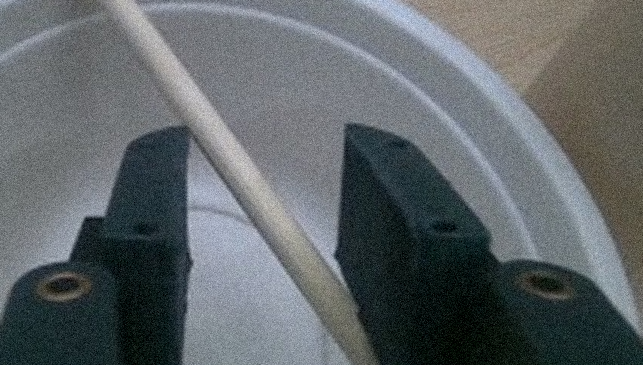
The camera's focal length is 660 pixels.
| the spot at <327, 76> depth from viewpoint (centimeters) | 14.0 |
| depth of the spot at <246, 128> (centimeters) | 14.9 |
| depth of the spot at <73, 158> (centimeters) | 13.5 |
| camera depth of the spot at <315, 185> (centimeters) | 15.8 |
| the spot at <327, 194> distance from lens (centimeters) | 15.8 |
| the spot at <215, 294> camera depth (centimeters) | 14.8 |
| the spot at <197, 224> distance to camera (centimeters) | 15.3 |
